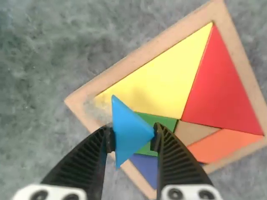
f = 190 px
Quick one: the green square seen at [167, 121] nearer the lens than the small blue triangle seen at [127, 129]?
No
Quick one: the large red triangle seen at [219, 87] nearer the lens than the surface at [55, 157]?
Yes
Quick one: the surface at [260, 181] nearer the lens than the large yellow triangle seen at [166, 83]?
No
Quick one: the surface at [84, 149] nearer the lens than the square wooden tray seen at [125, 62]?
Yes
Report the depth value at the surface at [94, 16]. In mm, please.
It's roughly 127 mm from the lens.
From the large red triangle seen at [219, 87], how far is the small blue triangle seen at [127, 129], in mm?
Straight line: 73 mm.
